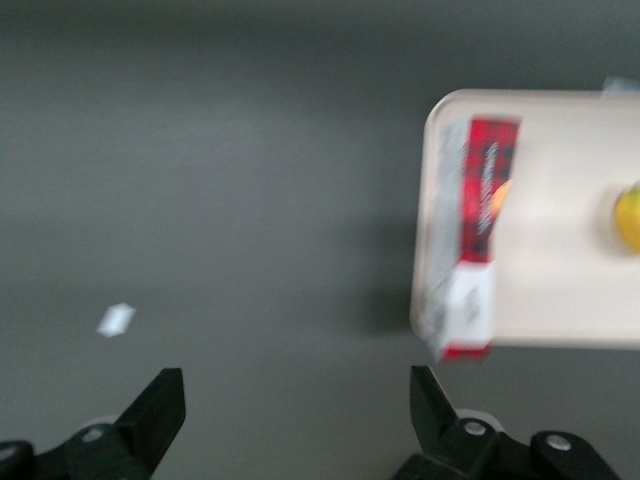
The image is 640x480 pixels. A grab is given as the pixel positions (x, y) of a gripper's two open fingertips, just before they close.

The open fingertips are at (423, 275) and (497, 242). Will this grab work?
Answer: Yes

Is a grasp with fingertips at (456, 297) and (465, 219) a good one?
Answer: No

